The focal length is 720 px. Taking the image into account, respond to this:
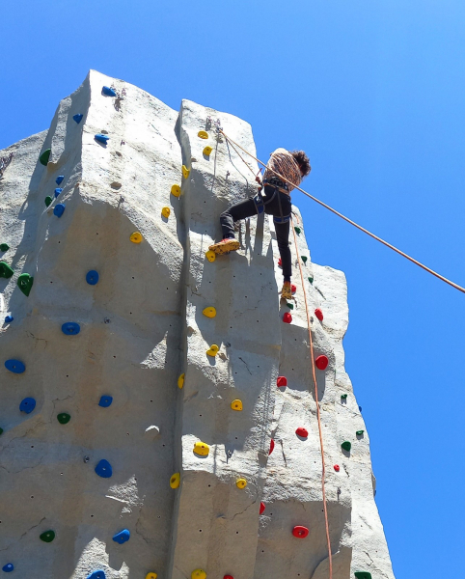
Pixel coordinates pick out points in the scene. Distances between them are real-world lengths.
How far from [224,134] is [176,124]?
62 centimetres

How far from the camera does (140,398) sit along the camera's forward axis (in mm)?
5609

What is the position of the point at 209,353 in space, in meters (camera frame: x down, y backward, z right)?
(0.50, -5.65, -0.18)

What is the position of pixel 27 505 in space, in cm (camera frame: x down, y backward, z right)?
(151, -508, -144)

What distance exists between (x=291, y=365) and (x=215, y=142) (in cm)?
225

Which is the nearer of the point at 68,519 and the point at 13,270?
the point at 68,519

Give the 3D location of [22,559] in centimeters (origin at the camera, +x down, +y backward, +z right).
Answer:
(184, -495, -143)

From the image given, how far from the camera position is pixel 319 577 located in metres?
5.62

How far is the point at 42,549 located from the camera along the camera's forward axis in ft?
16.5

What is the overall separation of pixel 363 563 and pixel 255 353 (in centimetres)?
223

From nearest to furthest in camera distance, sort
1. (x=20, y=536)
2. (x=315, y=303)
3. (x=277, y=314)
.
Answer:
(x=20, y=536) → (x=277, y=314) → (x=315, y=303)

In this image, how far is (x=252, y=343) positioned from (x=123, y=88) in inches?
119

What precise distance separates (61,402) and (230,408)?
127 cm

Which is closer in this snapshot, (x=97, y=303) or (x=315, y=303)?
(x=97, y=303)

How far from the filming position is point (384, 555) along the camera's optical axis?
6.61m

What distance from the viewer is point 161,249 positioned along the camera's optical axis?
5.96 meters

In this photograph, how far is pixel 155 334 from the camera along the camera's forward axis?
5.82 metres

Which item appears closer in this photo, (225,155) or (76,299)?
(76,299)

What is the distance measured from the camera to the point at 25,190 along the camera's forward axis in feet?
23.1

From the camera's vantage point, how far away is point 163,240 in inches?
237

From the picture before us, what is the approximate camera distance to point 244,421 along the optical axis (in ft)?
18.3

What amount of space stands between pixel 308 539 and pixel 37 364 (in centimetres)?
251

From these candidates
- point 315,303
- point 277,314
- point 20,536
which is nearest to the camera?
point 20,536
